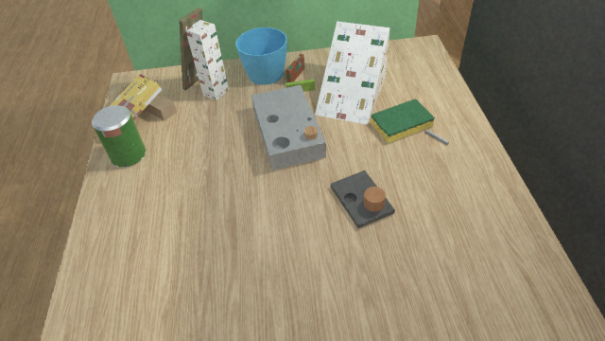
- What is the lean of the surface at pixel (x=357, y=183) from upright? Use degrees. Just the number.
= 90
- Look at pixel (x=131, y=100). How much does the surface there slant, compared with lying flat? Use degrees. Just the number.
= 16
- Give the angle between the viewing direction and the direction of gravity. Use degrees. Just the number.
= 43
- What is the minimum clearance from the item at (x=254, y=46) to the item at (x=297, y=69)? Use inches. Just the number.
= 0.6
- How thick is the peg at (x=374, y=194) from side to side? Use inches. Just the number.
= 1.5
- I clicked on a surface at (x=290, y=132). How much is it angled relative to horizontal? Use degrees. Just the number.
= 0
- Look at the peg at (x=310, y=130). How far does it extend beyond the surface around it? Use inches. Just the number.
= 0.5
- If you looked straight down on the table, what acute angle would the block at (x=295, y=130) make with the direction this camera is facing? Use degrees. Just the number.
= 11
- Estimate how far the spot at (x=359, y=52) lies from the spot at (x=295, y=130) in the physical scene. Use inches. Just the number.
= 9.6
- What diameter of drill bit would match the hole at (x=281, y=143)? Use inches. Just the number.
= 1.4
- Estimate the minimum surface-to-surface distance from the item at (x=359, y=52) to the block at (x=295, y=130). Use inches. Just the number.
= 0.5
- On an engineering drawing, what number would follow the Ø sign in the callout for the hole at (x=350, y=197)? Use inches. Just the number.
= 0.9
